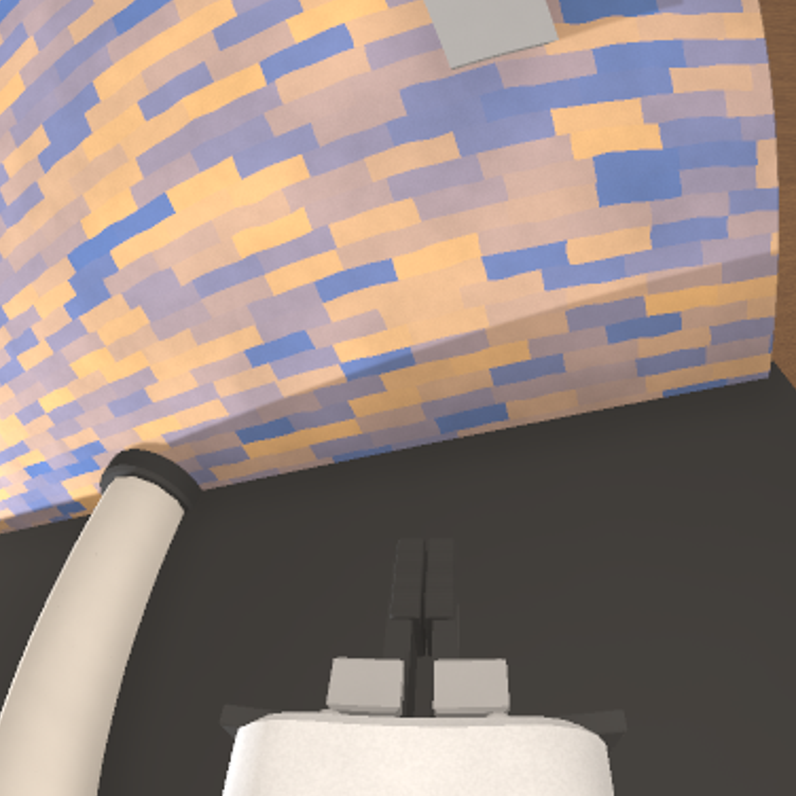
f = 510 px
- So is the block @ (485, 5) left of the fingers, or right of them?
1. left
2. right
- 2.
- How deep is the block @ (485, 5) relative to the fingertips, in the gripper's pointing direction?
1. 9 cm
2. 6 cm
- 1.
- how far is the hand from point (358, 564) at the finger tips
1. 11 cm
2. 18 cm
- 1.
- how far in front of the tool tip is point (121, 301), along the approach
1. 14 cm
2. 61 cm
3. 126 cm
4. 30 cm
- 1.
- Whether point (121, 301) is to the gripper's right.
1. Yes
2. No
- 2.
